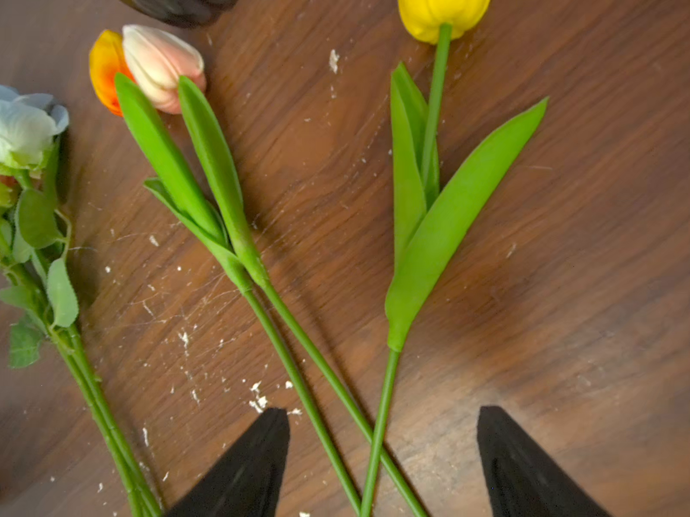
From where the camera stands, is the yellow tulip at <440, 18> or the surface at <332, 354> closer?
The yellow tulip at <440, 18> is closer to the camera.
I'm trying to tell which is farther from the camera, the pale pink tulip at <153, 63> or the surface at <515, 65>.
The pale pink tulip at <153, 63>, it's more distant.
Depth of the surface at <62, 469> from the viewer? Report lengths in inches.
It's about 11.6 in away.
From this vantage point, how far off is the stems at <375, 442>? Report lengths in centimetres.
I'd say 14.8 cm.
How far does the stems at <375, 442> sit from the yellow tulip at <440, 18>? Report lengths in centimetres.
Looks like 18.3 cm.
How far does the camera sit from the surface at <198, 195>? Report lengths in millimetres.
I'd estimate 181 mm.
